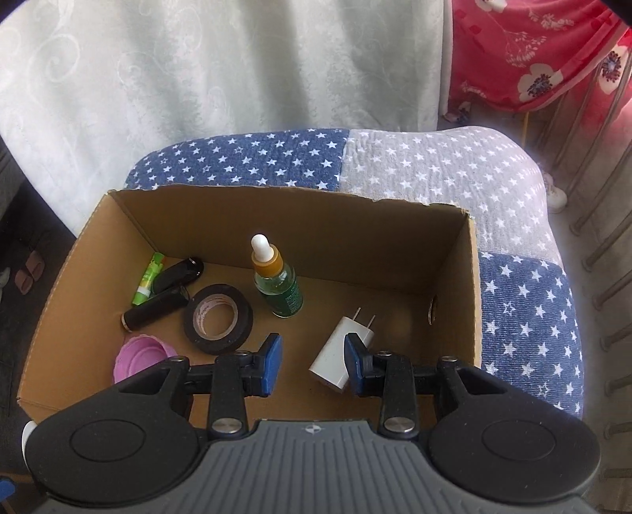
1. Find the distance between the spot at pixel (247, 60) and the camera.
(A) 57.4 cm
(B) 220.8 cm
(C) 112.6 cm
(A)
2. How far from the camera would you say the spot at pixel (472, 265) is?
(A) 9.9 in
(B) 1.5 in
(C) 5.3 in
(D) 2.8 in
(C)
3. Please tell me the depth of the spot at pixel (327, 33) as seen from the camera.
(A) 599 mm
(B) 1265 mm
(A)
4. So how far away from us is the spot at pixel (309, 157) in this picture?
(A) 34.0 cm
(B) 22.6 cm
(A)
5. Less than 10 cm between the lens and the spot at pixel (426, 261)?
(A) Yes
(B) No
(B)
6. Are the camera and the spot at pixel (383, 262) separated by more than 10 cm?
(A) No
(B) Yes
(B)
